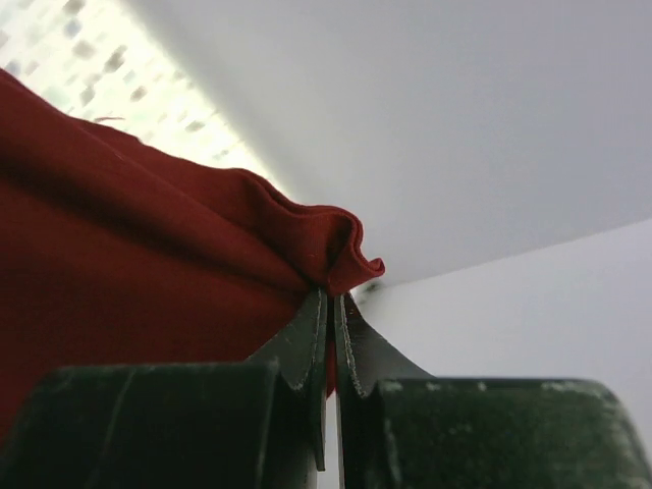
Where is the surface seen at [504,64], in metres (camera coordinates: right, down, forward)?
(0.176, -0.192, 0.408)

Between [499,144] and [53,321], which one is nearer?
[53,321]

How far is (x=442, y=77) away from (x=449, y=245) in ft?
0.81

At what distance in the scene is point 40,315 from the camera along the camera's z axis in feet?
0.49

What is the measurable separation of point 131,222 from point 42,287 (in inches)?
1.72

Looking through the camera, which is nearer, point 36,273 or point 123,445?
point 123,445

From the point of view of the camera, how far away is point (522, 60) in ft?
1.31

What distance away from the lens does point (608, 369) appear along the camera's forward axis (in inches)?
14.75

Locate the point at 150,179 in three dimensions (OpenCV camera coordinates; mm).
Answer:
(-63, -24, 137)

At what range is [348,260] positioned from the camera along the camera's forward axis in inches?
5.48

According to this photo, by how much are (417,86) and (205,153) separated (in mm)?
276

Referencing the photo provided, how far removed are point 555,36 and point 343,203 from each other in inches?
13.23

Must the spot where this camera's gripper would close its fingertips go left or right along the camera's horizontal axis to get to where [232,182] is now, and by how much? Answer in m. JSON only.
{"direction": "left", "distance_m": 0.034}

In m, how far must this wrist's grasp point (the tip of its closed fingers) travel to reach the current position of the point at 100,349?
0.10

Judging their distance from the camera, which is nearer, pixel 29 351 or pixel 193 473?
pixel 193 473

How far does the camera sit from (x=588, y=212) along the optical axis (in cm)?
48.5

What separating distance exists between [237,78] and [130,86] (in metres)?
0.13

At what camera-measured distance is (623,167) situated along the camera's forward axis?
435 millimetres

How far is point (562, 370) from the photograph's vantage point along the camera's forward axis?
1.321 ft

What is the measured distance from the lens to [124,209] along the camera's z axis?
137mm

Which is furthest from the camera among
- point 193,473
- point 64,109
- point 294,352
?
point 64,109

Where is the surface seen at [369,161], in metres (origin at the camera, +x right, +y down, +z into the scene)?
(0.048, -0.122, 0.548)

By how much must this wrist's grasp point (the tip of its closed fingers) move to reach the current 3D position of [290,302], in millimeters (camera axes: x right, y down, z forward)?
(-15, 2, 3)

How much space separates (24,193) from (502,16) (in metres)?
0.42

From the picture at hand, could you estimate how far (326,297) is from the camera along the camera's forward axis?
0.14m

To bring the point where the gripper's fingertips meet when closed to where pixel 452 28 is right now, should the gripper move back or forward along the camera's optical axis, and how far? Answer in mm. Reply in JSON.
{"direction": "forward", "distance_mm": 253}

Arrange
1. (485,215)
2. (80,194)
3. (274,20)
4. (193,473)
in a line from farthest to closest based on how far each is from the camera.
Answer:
1. (485,215)
2. (274,20)
3. (80,194)
4. (193,473)
